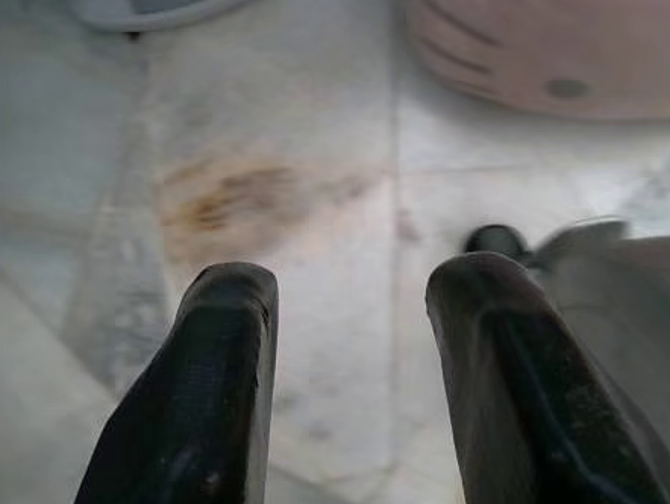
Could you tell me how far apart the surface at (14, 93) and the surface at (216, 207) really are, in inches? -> Just about 11.6 in.
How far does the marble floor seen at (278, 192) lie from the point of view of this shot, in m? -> The marble floor seen at (278, 192) sits about 0.647 m away.
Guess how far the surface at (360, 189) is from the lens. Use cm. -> I'd estimate 63.9 cm.
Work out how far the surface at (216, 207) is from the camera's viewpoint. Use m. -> Roughly 0.654 m from the viewpoint.
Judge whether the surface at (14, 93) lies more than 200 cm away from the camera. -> No
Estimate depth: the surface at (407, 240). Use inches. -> Depth: 25.0 in.
